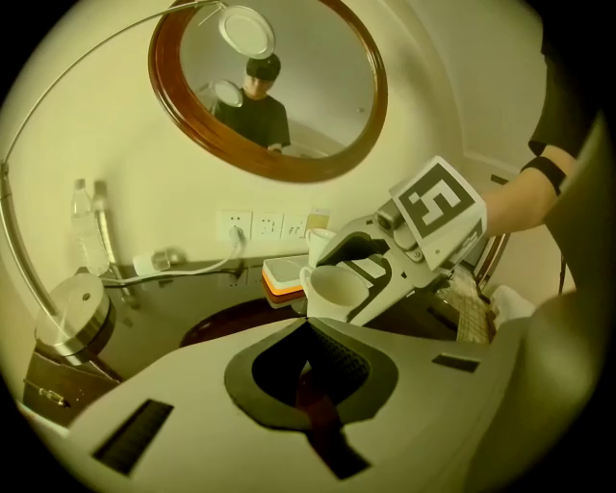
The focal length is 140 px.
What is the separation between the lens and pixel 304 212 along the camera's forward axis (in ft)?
1.59

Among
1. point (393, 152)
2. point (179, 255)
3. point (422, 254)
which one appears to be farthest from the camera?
point (393, 152)

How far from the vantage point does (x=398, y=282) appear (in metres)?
0.13

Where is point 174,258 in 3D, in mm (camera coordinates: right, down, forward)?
(-356, 42, 312)

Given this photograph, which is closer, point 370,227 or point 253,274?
point 370,227

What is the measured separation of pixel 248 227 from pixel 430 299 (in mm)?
674

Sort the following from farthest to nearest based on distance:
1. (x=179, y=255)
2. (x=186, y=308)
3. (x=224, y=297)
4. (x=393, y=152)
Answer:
(x=393, y=152) > (x=179, y=255) > (x=224, y=297) > (x=186, y=308)

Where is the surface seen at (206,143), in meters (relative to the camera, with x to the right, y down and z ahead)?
(-0.211, -0.210, 0.235)

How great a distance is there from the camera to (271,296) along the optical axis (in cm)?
31.5

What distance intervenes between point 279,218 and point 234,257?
183mm

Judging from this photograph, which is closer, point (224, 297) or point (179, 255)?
point (224, 297)

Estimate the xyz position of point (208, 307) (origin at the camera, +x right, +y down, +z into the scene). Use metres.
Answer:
(-0.191, 0.126, 0.237)

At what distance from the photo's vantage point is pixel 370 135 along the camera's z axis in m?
0.47

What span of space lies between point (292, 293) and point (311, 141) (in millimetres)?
424

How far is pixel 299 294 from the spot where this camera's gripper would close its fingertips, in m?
0.24

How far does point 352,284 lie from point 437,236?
0.12 meters

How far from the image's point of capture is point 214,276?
1.039 feet

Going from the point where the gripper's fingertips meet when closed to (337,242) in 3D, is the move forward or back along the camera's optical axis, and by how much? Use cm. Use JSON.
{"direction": "forward", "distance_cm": 9.7}

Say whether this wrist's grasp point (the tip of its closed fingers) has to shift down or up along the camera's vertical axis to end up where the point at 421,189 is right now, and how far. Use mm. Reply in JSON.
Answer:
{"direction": "up", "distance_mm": 102}

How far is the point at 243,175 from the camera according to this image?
13.14 inches

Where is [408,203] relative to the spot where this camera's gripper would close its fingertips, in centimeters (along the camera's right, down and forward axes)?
(8.6, -9.0, 0.6)

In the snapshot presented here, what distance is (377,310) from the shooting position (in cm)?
13.7

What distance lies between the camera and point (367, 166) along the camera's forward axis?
0.55 metres

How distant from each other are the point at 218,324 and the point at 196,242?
0.767 feet

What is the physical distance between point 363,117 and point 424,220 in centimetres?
57.6

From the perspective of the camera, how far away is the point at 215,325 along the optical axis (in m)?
0.21

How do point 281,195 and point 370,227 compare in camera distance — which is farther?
point 281,195
